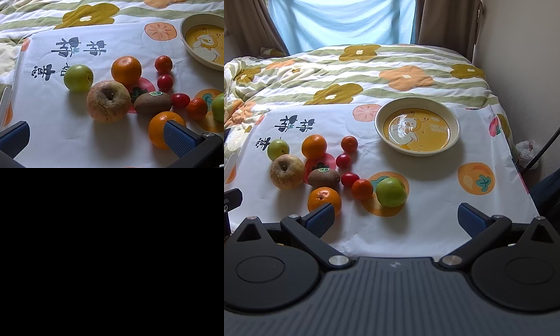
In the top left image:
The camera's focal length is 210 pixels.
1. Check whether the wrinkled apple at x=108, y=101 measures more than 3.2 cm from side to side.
Yes.
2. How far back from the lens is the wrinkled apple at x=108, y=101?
Measured from the camera, the wrinkled apple at x=108, y=101 is 32.1 cm away.
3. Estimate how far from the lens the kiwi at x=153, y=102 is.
The camera sees the kiwi at x=153, y=102 at a depth of 33.3 cm.
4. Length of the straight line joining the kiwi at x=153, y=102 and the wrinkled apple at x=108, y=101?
Going straight from the kiwi at x=153, y=102 to the wrinkled apple at x=108, y=101 covers 7.6 cm.
